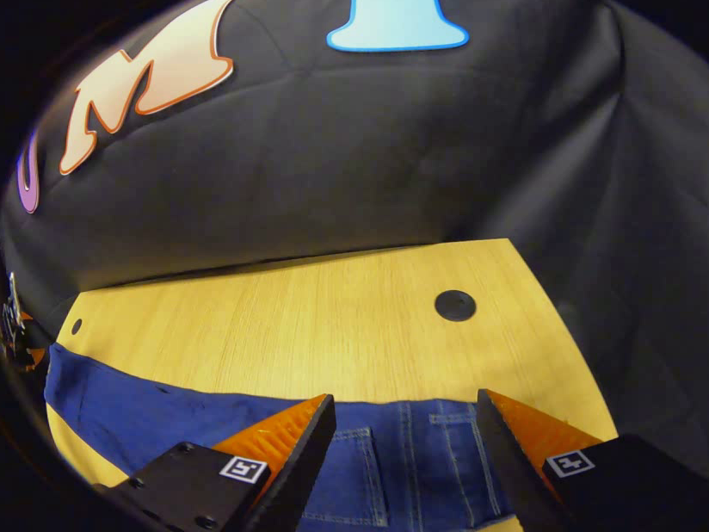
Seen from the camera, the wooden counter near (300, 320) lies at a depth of 36.5 cm.
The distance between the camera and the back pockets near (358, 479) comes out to 17.5 cm.
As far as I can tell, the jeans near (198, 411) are 26.0 cm from the camera.
